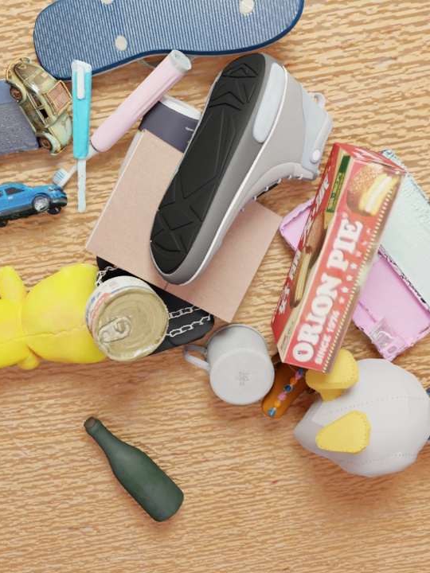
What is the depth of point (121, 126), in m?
0.792
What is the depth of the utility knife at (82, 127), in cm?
81.0
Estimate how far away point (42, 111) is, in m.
0.777
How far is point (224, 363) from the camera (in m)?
0.884
